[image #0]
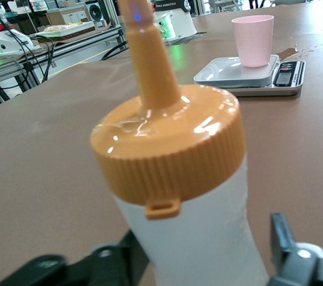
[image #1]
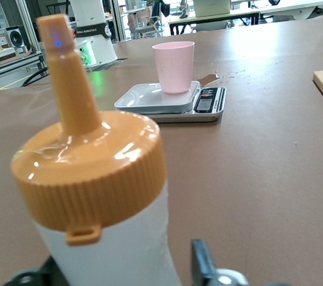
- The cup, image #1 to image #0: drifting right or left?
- right
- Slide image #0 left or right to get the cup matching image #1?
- left
